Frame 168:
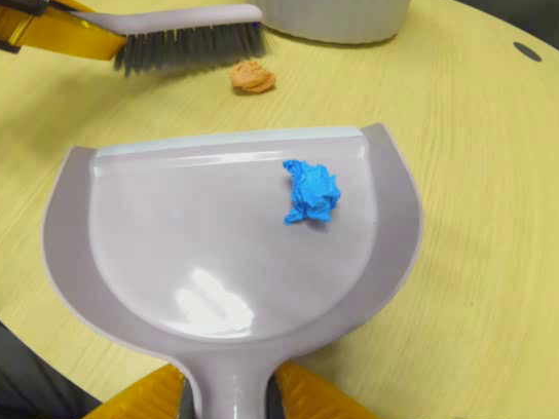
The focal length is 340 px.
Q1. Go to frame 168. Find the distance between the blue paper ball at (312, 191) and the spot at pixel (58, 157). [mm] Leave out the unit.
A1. 165

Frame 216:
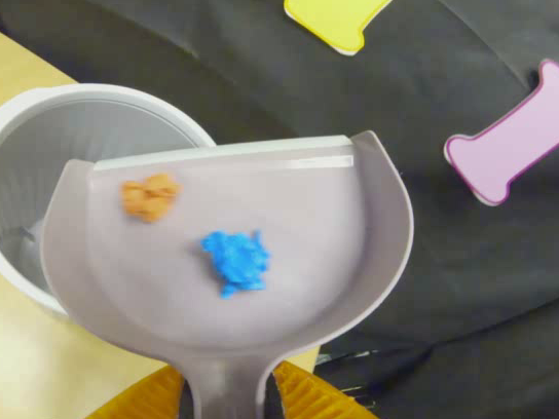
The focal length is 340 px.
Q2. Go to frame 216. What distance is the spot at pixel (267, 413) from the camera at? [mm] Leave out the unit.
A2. 91

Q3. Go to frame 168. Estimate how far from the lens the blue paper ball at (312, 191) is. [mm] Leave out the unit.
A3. 148

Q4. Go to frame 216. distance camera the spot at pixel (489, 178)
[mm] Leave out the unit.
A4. 409

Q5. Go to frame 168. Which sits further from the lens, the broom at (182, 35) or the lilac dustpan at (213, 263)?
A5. broom

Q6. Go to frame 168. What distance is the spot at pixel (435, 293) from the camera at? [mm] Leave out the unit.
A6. 150

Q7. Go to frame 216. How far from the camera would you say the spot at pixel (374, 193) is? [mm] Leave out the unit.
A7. 169

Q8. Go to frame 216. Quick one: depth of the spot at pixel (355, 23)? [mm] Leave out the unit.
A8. 333

